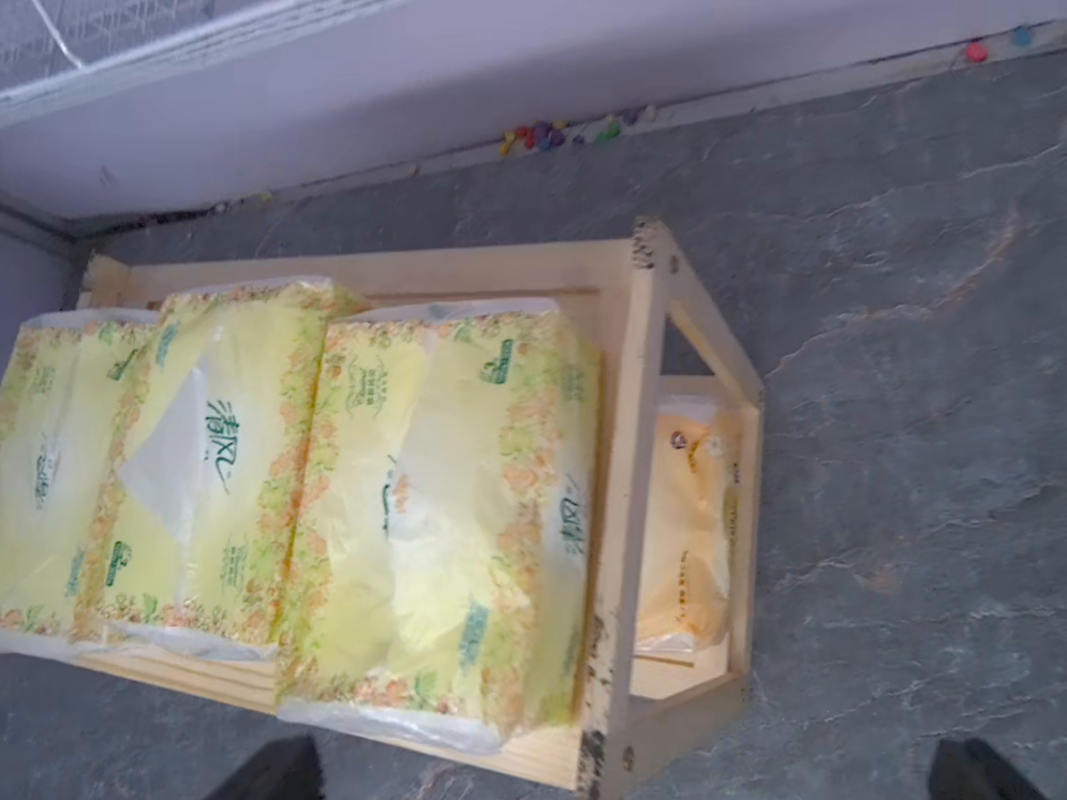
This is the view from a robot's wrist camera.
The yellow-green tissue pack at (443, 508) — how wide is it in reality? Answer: 10.0 cm
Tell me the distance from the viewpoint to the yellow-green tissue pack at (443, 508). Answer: 21.9 cm
